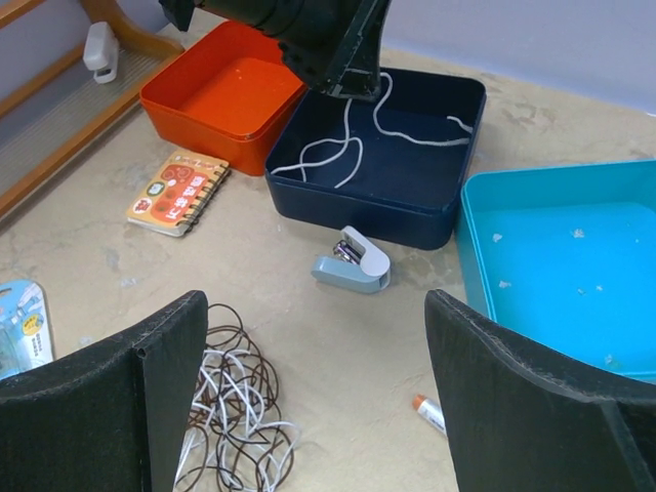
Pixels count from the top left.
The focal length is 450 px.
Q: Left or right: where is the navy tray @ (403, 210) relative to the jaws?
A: right
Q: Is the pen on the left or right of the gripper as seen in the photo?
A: right
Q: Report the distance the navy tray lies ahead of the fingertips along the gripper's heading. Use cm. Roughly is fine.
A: ~19 centimeters
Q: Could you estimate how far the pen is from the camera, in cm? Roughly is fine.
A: ~33 centimeters
